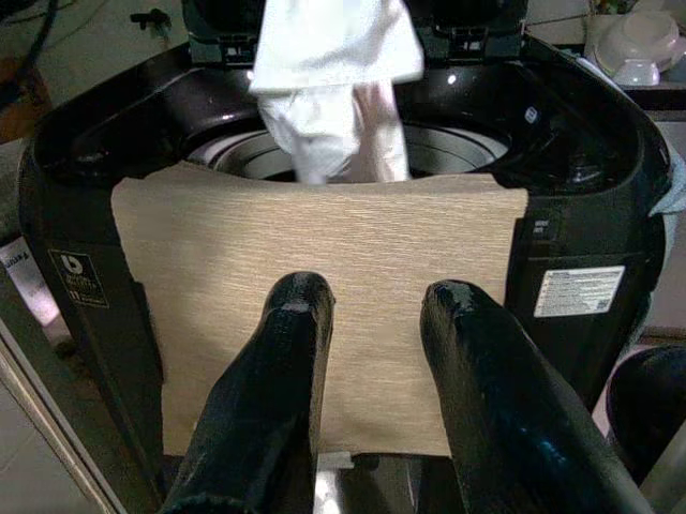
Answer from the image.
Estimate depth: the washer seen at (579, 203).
Roughly 0.332 m from the viewpoint.
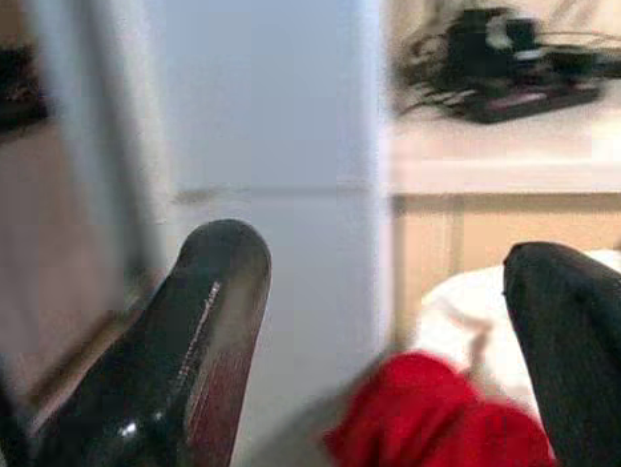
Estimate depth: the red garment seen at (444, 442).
Roughly 0.262 m from the viewpoint.
